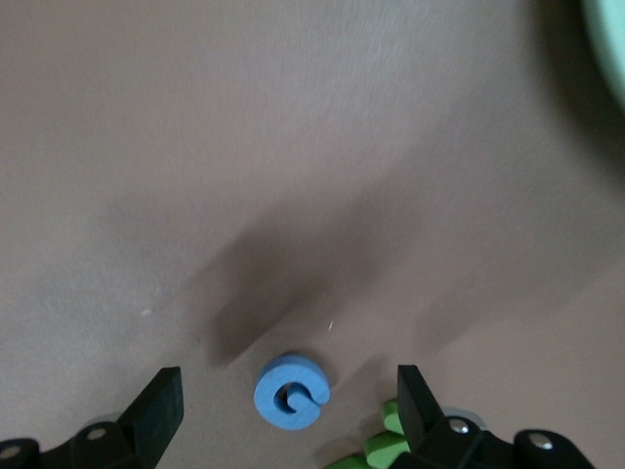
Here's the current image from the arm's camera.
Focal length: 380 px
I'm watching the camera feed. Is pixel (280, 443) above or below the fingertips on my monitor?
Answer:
below
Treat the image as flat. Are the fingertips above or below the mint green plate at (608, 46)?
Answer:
below
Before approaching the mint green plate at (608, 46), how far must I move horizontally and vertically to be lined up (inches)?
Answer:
right: 4.2 inches; up: 4.9 inches
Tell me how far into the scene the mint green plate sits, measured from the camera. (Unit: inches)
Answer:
around 4.8 inches
